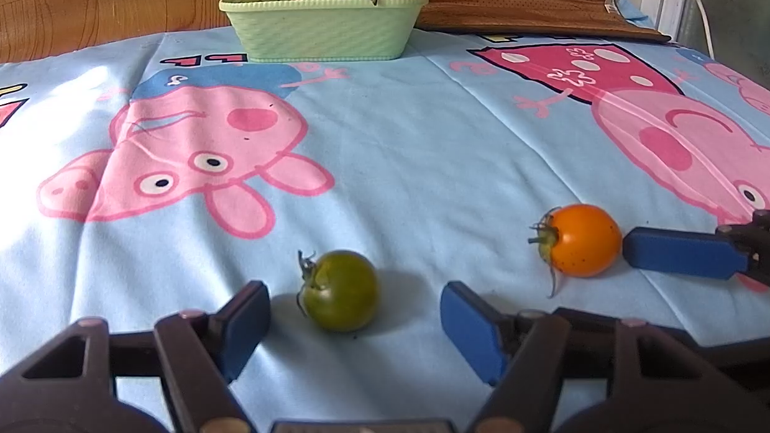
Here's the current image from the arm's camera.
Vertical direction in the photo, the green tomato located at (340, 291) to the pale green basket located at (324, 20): up.
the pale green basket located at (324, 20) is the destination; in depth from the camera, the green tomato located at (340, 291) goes farther
